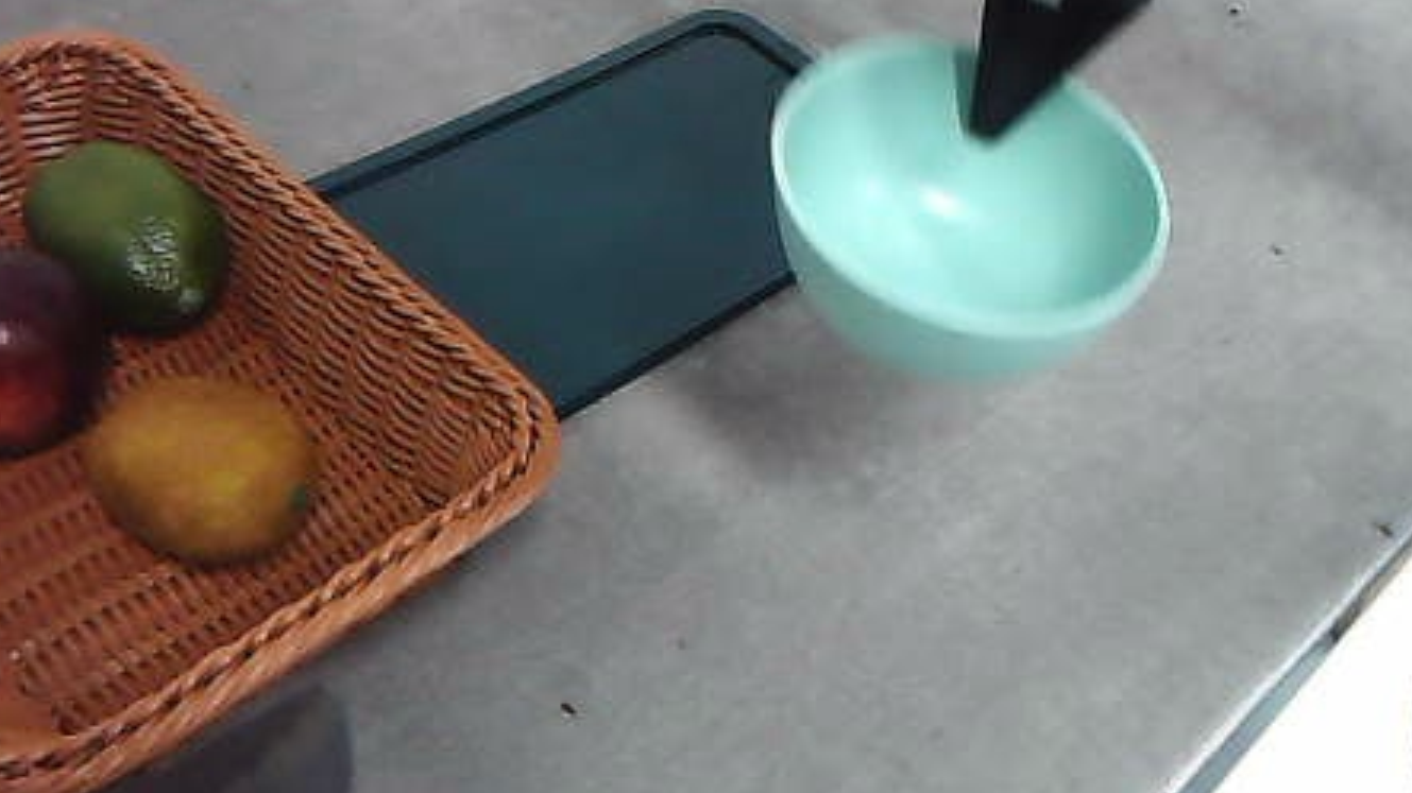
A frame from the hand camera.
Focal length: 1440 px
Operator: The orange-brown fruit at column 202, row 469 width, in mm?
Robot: Approximately 67 millimeters
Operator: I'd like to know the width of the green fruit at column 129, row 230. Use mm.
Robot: Approximately 48 millimeters
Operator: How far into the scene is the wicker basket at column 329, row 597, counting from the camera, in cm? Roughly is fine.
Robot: Approximately 41 centimeters
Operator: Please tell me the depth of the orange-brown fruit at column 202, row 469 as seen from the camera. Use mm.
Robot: Approximately 444 millimeters
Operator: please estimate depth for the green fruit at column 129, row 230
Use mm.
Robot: Approximately 500 millimeters
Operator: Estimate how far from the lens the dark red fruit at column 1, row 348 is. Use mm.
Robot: Approximately 459 millimeters
